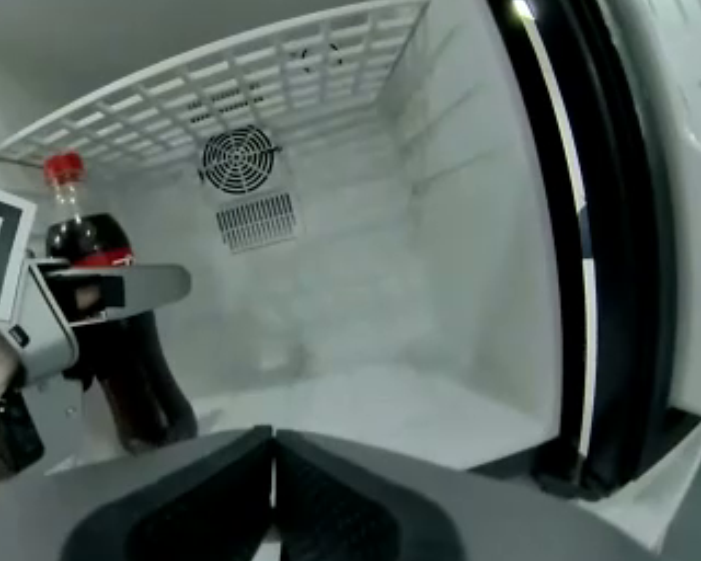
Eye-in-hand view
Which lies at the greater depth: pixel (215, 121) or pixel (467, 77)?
Pixel (215, 121).
